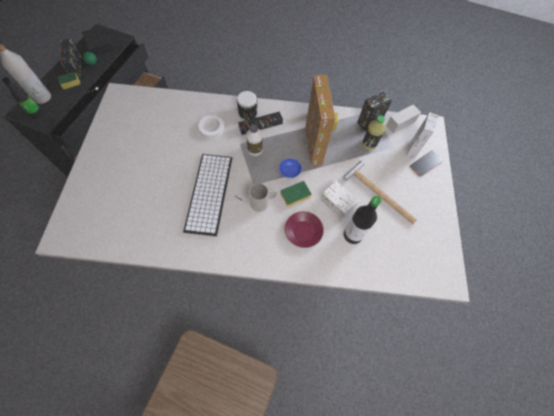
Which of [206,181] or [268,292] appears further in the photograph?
[268,292]

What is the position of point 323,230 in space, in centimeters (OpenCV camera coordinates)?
(17.7, 8.4, 126.5)

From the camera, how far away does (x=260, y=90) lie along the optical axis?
260.7cm

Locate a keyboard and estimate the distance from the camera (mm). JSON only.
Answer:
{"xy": [208, 196], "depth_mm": 1321}

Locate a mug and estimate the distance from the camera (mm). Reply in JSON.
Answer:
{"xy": [260, 193], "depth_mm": 1325}

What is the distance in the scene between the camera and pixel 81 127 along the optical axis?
5.826ft

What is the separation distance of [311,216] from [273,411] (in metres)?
1.086

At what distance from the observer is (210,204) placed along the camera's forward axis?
1.306 meters

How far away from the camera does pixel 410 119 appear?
1.469 metres

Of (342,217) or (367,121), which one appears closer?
(342,217)

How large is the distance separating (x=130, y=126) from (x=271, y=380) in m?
1.233

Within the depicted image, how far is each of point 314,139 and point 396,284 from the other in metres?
0.621

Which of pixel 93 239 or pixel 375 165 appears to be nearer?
pixel 93 239

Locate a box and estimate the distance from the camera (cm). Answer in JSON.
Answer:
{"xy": [319, 120], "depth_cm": 116.8}

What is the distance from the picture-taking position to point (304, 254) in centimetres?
124.4

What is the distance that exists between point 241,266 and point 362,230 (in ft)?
1.485

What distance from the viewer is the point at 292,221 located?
128.7cm

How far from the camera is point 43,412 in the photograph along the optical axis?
5.439 ft

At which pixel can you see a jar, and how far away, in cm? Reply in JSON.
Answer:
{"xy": [247, 105], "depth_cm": 142.3}

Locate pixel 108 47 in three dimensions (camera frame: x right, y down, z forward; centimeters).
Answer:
(-96.6, -92.1, 190.3)

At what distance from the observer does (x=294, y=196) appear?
131.5 centimetres
